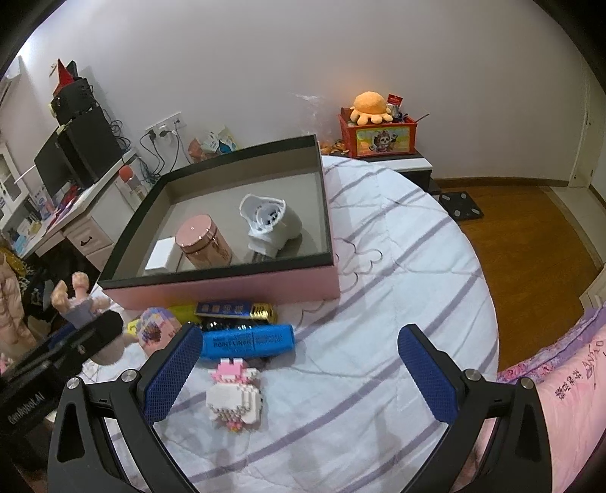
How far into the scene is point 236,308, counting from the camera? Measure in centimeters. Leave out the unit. 20.2
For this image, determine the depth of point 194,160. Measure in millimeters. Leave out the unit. 1039
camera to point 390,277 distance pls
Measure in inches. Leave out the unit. 8.1
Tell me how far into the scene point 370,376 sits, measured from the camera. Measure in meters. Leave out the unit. 0.155
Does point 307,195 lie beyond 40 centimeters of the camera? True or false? false
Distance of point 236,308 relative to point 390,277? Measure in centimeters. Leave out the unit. 14.4
